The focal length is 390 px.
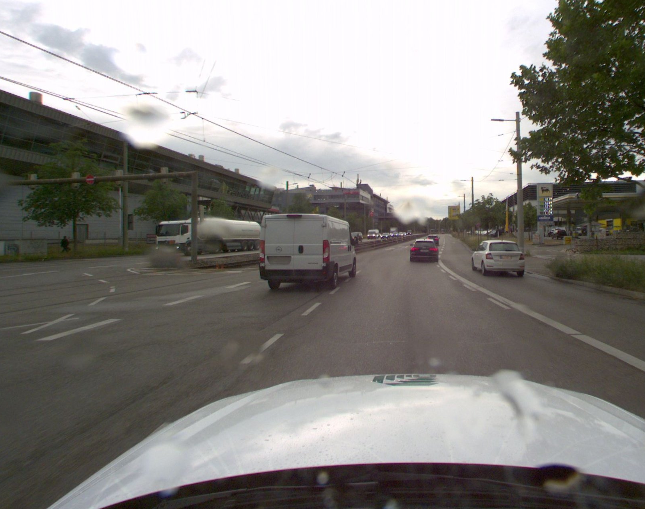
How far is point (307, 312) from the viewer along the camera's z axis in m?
8.43

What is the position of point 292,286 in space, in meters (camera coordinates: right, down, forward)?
(-0.73, 0.88, 11.66)

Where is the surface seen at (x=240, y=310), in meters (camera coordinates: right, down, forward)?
(-1.68, 1.19, 9.18)

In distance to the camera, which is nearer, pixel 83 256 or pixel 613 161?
pixel 613 161

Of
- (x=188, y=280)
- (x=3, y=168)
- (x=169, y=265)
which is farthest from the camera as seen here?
(x=3, y=168)

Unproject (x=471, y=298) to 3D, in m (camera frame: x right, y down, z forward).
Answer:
(3.83, 1.12, 9.45)

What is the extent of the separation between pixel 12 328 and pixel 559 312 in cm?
1043

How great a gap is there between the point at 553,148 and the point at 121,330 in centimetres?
1306

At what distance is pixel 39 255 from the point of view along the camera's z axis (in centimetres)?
3791

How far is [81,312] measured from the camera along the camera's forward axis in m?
10.2

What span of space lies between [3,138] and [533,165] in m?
51.5

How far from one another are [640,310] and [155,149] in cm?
6888

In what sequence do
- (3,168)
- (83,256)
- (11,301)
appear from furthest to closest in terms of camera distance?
(3,168) > (83,256) > (11,301)

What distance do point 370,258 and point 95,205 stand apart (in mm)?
26101

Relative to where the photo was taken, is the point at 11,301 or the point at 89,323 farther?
the point at 11,301

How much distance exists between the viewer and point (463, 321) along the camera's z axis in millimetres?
6967

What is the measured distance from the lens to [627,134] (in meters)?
9.31

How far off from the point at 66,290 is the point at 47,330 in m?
8.00

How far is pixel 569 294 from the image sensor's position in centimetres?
1033

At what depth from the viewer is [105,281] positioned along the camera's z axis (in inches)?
701

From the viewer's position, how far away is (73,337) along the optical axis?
7.35 m

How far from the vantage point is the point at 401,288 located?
12.0 m

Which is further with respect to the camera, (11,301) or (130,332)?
(11,301)
